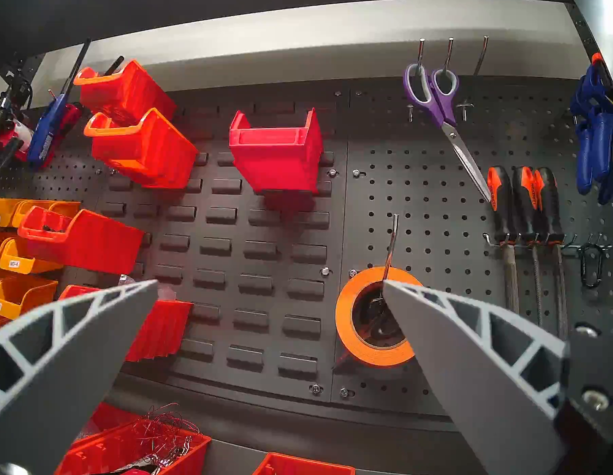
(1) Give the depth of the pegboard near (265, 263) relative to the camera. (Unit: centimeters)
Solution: 48.7 centimetres
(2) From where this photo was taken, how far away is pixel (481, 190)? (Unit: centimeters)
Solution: 38.7 centimetres
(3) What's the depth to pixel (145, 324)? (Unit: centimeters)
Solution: 37.7 centimetres
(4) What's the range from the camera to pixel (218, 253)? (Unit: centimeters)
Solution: 50.2 centimetres
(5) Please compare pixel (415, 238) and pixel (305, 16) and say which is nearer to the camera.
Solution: pixel (415, 238)
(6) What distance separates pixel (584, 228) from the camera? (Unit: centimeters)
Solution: 42.5 centimetres
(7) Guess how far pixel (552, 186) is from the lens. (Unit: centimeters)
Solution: 42.0 centimetres
